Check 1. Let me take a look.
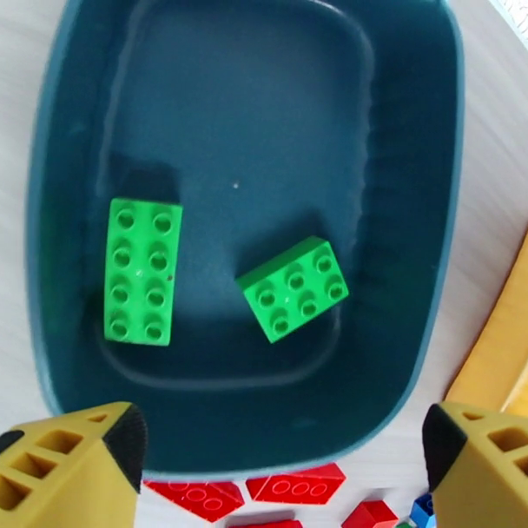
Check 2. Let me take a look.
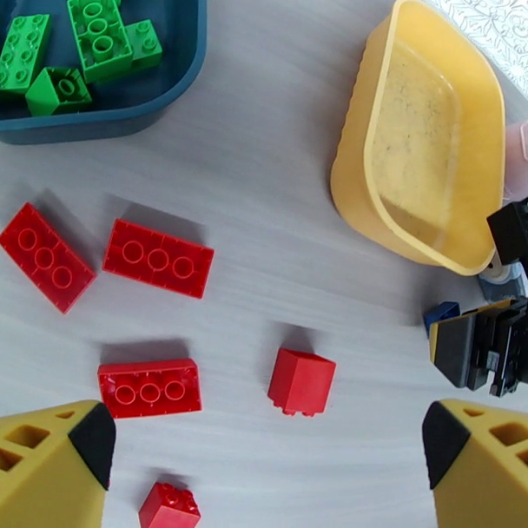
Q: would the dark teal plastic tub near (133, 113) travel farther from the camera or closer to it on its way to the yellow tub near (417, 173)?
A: farther
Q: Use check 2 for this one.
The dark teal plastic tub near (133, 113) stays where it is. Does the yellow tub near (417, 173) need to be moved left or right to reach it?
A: left
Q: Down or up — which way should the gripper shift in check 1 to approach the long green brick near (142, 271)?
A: up
